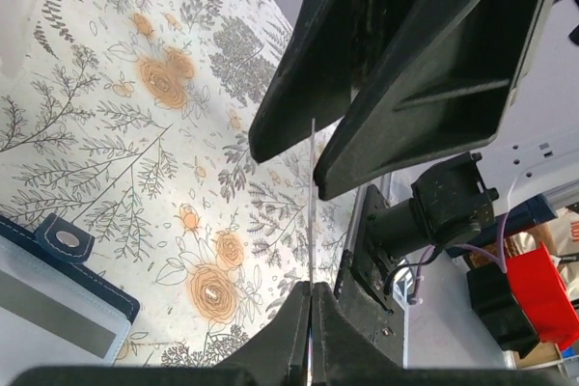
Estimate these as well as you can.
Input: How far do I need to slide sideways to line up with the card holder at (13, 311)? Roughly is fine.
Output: Left: 120 mm
